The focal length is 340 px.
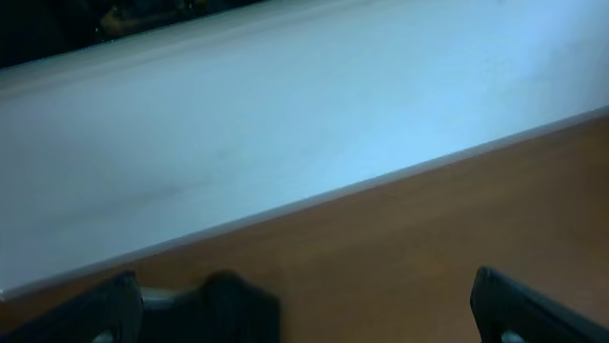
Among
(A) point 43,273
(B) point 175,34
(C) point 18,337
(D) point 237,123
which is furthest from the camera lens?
(A) point 43,273

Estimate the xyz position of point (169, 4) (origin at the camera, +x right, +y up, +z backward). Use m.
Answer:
(-0.218, 0.270, -0.548)

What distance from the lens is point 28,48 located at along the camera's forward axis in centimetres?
49.9

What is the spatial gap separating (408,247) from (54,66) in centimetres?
63.0

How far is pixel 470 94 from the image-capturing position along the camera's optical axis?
2.206 feet

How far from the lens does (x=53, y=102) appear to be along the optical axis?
0.510 meters

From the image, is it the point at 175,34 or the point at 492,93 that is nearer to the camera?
the point at 175,34

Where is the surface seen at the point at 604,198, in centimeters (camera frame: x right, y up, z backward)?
(54.6, -4.9, -60.6)

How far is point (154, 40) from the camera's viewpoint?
1.659ft

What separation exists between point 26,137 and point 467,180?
79.1 cm

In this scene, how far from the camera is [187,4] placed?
55.2cm

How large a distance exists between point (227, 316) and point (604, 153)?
2.620 ft

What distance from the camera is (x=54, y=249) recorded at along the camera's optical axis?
0.660 m

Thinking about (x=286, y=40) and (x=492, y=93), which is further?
(x=492, y=93)

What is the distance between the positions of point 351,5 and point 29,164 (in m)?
0.577

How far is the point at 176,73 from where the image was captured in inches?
20.69

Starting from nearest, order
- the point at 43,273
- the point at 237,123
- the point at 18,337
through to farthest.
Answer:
the point at 18,337 → the point at 237,123 → the point at 43,273

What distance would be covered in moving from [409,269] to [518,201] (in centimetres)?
26.2

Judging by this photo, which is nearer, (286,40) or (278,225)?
(286,40)

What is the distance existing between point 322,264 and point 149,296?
1.028 ft

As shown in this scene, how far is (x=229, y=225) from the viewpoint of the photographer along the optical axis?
720mm

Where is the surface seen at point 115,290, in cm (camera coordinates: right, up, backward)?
(-4.6, -2.9, -8.4)

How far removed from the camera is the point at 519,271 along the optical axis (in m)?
0.532
